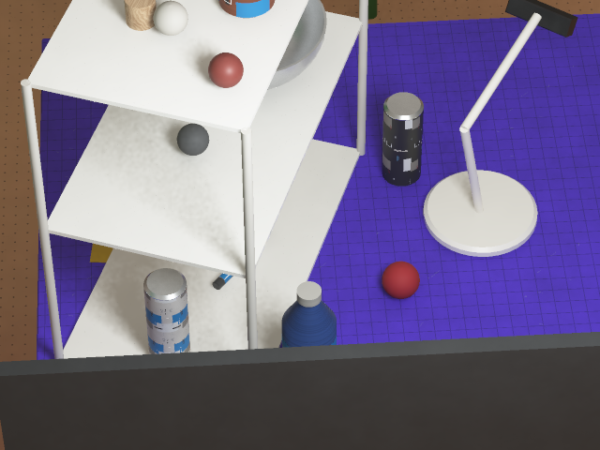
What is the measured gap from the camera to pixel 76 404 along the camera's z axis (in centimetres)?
262.1

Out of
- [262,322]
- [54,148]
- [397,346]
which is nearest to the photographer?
[397,346]

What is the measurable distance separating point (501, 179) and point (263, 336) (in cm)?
41.4

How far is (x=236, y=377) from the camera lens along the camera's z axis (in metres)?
2.604

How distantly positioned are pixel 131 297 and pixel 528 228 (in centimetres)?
53.2

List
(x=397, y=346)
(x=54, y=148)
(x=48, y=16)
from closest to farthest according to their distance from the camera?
1. (x=397, y=346)
2. (x=54, y=148)
3. (x=48, y=16)

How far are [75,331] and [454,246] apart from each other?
1.674ft

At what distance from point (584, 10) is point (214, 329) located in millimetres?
1646

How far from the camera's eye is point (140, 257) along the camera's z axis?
125.14 inches

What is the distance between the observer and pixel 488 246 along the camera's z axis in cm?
317.3

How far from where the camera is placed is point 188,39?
2758 mm

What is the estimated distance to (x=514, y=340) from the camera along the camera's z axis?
260.8 centimetres

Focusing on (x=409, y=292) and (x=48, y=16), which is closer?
(x=409, y=292)

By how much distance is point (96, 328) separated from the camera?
3095 millimetres

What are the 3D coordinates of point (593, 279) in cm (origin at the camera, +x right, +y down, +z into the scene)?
(38.4, 7.2, 315.6)

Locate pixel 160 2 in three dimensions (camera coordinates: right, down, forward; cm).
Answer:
(-16.2, -25.8, 280.2)

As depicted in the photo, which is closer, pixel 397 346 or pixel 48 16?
pixel 397 346

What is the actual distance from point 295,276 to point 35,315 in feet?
3.143

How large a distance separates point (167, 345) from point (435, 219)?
0.424 metres

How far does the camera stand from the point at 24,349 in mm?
3955

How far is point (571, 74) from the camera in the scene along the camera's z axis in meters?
3.422

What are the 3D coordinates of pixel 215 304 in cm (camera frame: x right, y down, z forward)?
(-11.0, 10.2, 312.2)

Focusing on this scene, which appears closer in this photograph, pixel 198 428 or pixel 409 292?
pixel 198 428
